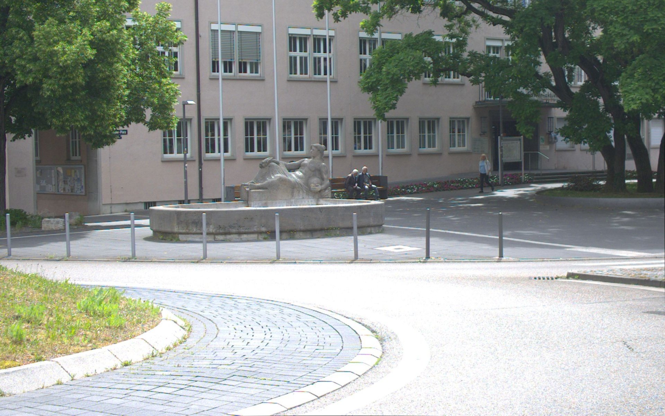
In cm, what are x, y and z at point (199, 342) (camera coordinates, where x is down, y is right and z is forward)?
(134, -127, 1153)

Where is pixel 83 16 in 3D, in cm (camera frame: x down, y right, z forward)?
(-527, -702, 3371)

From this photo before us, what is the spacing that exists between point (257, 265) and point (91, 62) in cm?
1043

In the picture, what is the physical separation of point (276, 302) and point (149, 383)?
6.78 m

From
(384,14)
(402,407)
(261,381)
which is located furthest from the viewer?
(384,14)

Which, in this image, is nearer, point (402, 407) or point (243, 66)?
point (402, 407)

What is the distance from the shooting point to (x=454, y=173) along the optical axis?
55267mm

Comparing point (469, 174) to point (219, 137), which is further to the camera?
point (469, 174)

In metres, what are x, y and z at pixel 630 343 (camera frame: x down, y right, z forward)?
(1.37, 2.98, 11.78)

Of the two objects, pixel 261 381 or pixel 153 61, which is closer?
pixel 261 381

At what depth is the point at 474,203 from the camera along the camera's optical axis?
140ft

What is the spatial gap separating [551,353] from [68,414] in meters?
5.01

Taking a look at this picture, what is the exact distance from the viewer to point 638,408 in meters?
8.41

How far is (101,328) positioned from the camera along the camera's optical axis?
1080cm

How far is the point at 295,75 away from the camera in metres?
49.7

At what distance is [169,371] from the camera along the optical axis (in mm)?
9823

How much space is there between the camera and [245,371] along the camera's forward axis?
9.85 metres

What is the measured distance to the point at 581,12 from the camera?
42697 millimetres

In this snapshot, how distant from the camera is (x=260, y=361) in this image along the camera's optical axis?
405 inches

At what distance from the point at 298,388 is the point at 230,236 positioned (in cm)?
1887

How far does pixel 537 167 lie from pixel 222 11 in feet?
65.1

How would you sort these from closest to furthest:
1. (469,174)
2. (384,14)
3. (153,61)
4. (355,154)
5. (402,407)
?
(402,407), (153,61), (384,14), (355,154), (469,174)

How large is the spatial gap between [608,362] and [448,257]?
14.0 meters
